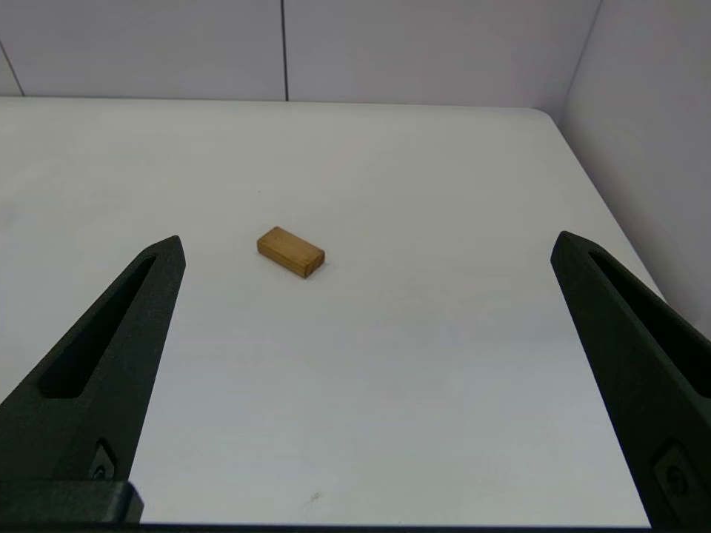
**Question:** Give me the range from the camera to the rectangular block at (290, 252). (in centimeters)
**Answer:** Approximately 42 centimeters.

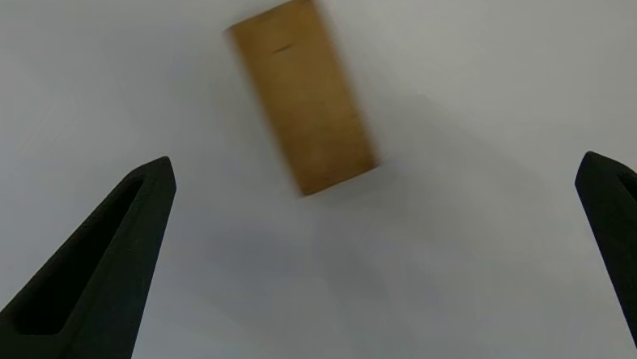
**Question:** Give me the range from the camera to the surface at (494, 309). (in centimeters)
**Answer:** Approximately 25 centimeters.

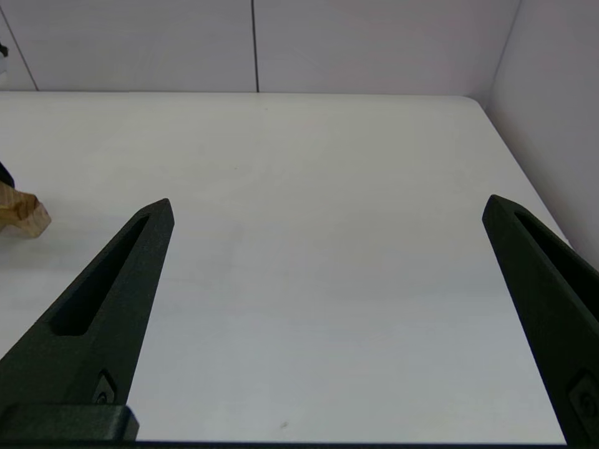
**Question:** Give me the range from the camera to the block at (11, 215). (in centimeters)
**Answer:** Approximately 40 centimeters.

